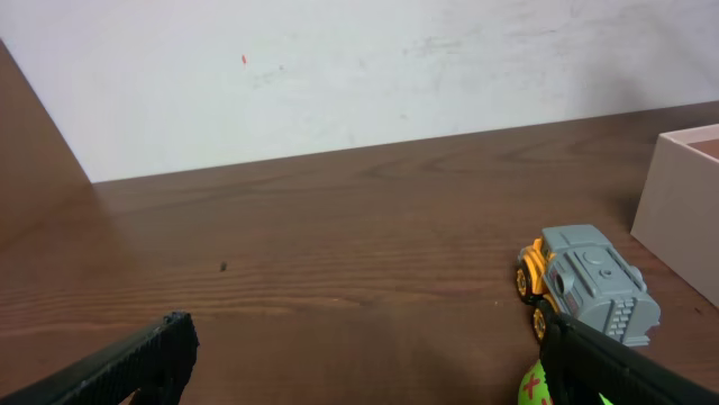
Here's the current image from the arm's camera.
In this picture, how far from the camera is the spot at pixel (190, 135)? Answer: ~598 millimeters
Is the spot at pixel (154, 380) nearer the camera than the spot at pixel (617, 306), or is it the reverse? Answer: The spot at pixel (154, 380)
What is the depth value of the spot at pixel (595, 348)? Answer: ~76 millimeters
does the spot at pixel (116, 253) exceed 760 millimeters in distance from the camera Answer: No
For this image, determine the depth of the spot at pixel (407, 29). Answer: ~508 millimeters
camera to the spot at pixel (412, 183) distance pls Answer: ~483 millimeters
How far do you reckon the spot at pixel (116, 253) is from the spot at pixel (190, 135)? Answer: ~229 millimeters
